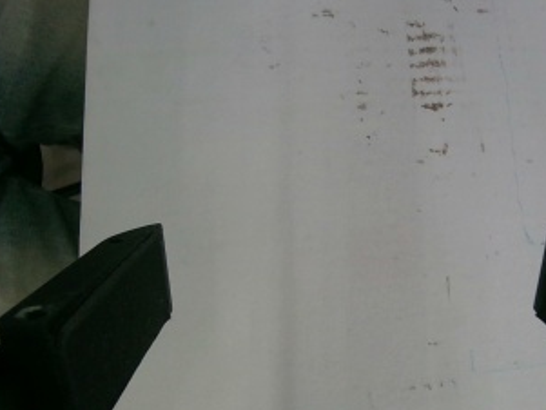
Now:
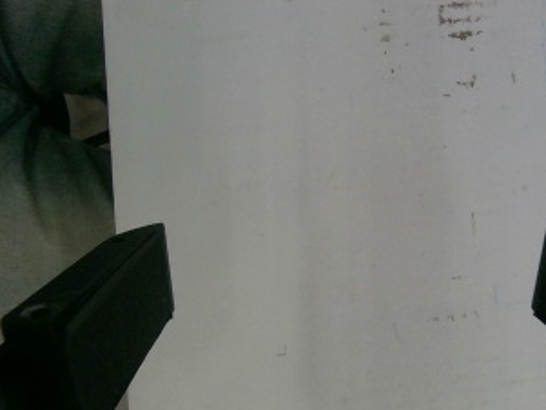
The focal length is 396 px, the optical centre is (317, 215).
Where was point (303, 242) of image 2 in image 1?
[277, 305]
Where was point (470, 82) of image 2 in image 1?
[442, 150]
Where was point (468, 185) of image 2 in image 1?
[443, 249]
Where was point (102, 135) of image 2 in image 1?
[74, 186]
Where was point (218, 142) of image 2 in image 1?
[193, 200]
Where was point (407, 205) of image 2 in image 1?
[382, 268]
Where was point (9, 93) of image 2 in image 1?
out of view
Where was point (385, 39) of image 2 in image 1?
[361, 107]
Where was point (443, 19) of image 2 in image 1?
[416, 91]
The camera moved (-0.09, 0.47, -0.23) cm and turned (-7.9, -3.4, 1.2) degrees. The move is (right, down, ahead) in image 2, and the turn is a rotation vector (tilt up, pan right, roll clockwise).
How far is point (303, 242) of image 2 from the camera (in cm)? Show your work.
In image 1: (277, 305)
Lens distortion: small
Corrected for the turn = (277, 305) rotated by (7.9, 3.4, -1.2) degrees = (303, 249)
Parallax in y = 249 - 242 = 7 px, too small to triangulate
Depth by eye: about 26.2 cm
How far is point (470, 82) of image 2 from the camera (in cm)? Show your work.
In image 1: (442, 150)
Lens distortion: small
Corrected for the turn = (442, 150) rotated by (7.9, 3.4, -1.2) degrees = (471, 87)
Parallax in y = 87 - 82 = 5 px, too small to triangulate
Depth by eye: about 27.4 cm
